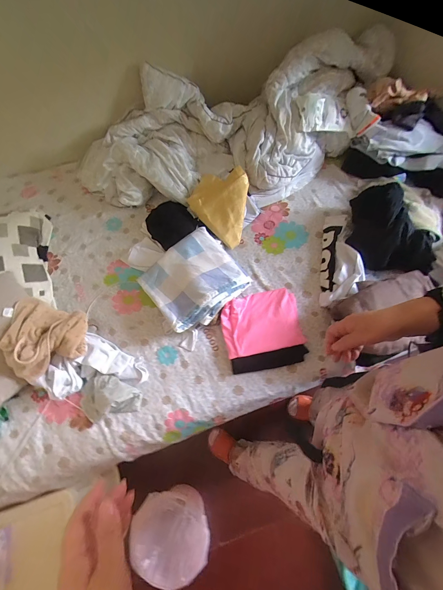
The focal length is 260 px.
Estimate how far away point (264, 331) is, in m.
0.833
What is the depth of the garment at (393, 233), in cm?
90.8
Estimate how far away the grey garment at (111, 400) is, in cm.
78.6
